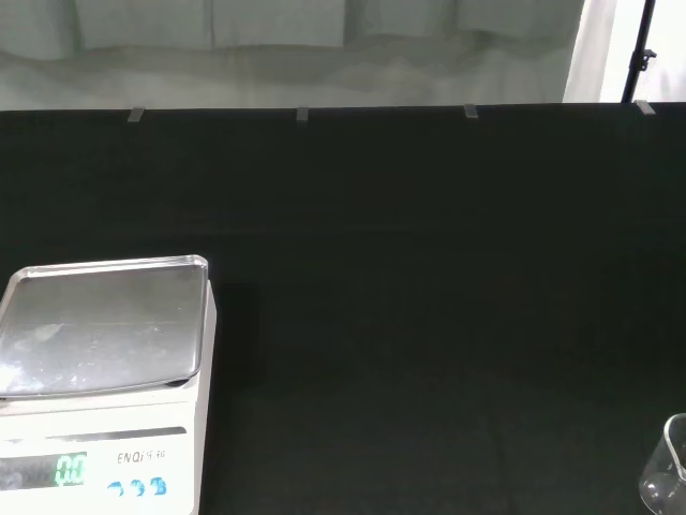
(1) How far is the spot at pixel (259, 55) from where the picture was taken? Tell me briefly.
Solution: Its depth is about 105.4 centimetres.
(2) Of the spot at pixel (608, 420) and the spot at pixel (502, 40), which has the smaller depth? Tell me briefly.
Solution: Closer: the spot at pixel (608, 420)
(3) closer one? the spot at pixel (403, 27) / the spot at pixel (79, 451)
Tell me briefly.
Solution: Looks like the spot at pixel (79, 451).
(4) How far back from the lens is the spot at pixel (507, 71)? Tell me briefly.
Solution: Maybe 108.5 centimetres.
